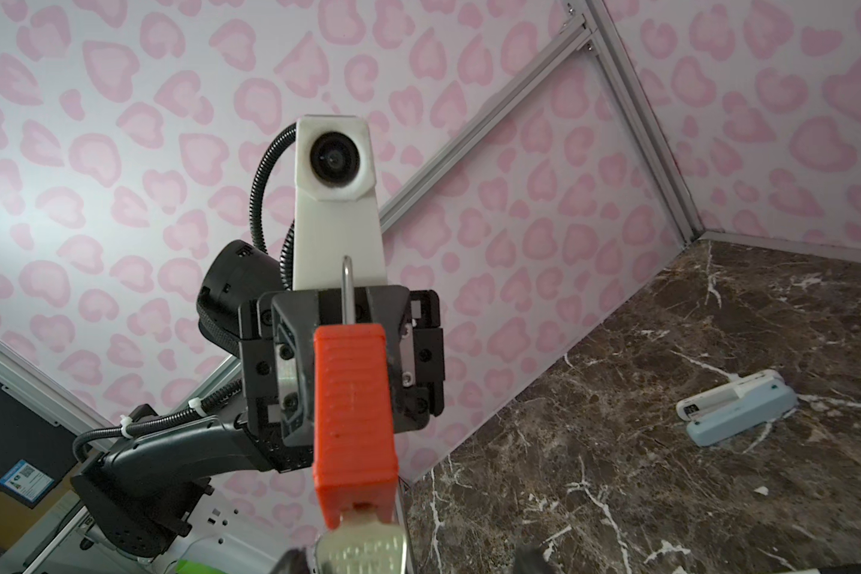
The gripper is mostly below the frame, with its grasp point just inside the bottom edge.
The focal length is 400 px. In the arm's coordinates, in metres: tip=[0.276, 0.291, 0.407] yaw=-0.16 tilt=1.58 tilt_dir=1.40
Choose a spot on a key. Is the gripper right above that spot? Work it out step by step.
Key: pixel (359, 554)
Going straight down, the gripper lands: below the image
Error right in the image: about -0.009 m
Error up in the image: about 0.005 m
Image right, in the arm's axes = (cos(yaw), sin(yaw)) = (cos(-0.16), sin(-0.16)) = (0.987, -0.159)
Image up, in the arm's axes = (-sin(yaw), cos(yaw)) = (0.159, 0.987)
Move = error right * image right + error up * image up = -0.009 * (0.987, -0.159) + 0.005 * (0.159, 0.987) = (-0.008, 0.006) m
Goal = tip + move = (0.276, 0.291) + (-0.008, 0.006) = (0.268, 0.297) m
Length of the move = sqrt((-0.008)^2 + 0.006^2) = 0.010 m
Lined up (within 0.02 m)? 0.010 < 0.02, so yes
